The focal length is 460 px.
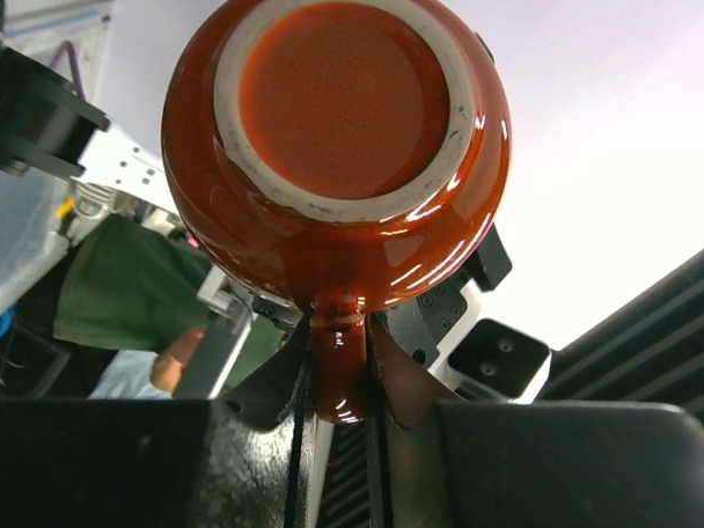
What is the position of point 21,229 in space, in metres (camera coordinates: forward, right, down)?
(0.699, -0.516, -0.053)

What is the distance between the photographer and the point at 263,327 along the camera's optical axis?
4.007ft

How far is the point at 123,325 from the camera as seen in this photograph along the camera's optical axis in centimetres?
113.3

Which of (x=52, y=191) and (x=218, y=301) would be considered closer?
(x=52, y=191)

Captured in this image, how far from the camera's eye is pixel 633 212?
68.6 cm

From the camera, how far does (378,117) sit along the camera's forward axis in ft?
0.377

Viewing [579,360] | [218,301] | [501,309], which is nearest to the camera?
[501,309]

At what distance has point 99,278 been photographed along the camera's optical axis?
1.113m

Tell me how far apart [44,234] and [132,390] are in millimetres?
758

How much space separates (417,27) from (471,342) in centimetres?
17.4

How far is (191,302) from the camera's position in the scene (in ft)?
3.889

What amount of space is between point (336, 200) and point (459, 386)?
154mm

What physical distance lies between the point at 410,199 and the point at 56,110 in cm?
35.7

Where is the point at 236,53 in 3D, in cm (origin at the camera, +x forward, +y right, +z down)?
(11.2, -2.9, -5.2)

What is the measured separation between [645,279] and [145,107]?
861 millimetres

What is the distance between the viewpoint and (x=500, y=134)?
0.398 ft

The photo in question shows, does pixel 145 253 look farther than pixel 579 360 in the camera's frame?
No

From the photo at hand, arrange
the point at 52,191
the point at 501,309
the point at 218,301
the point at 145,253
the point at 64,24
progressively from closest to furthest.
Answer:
the point at 64,24, the point at 52,191, the point at 501,309, the point at 218,301, the point at 145,253

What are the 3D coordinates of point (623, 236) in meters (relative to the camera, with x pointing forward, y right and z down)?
(0.715, 0.430, -0.043)

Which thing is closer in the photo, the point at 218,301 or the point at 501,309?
the point at 501,309

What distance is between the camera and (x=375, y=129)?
0.114 meters

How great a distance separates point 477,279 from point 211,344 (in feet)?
2.738

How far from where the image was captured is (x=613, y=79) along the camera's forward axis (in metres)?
0.580
